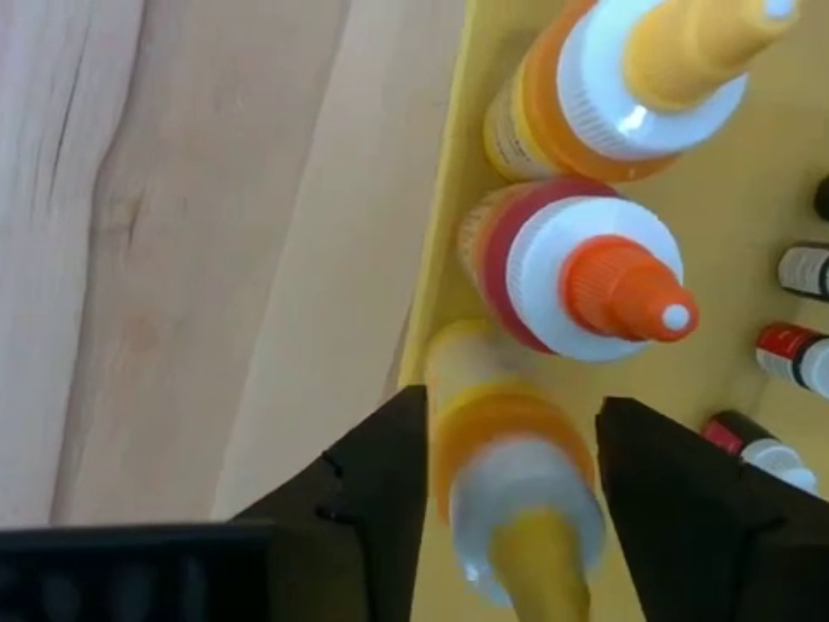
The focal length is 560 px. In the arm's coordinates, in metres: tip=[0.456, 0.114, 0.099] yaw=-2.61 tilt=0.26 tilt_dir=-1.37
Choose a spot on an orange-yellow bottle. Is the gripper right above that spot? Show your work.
Orange-yellow bottle: pixel (491, 441)
Spot straight below the gripper: (520, 414)
Gap right in the image ≈ -0.006 m
Gap up in the image ≈ -0.003 m
Image right, in the arm's axes = (cos(yaw), sin(yaw)) = (cos(-2.61), sin(-2.61)) = (-0.862, -0.507)
Image up, in the arm's axes = (-sin(yaw), cos(yaw)) = (0.507, -0.862)
Move = gap right × image right + gap up × image up = -0.006 × (-0.862, -0.507) + (-0.003) × (0.507, -0.862) = (0.004, 0.006) m
New position = tip + move = (0.456, 0.114) + (0.004, 0.006) = (0.460, 0.120) m
Length of the move = √(0.004² + 0.006²) = 0.007 m
Lined up (within 0.02 m)? 0.007 < 0.02, so yes
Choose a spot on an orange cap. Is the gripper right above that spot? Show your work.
Orange cap: pixel (589, 280)
Spot straight below the gripper: (520, 414)
Gap right in the image ≈ 0.006 m
Gap up in the image ≈ 0.026 m
Image right, in the arm's axes = (cos(yaw), sin(yaw)) = (cos(-2.61), sin(-2.61)) = (-0.862, -0.507)
Image up, in the arm's axes = (-sin(yaw), cos(yaw)) = (0.507, -0.862)
Move = gap right × image right + gap up × image up = 0.006 × (-0.862, -0.507) + 0.026 × (0.507, -0.862) = (0.008, -0.025) m
New position = tip + move = (0.456, 0.114) + (0.008, -0.025) = (0.464, 0.089) m
Length of the move = √(0.008² + (-0.025)²) = 0.026 m
Lined up (within 0.02 m)? 0.026 ≥ 0.02, so no
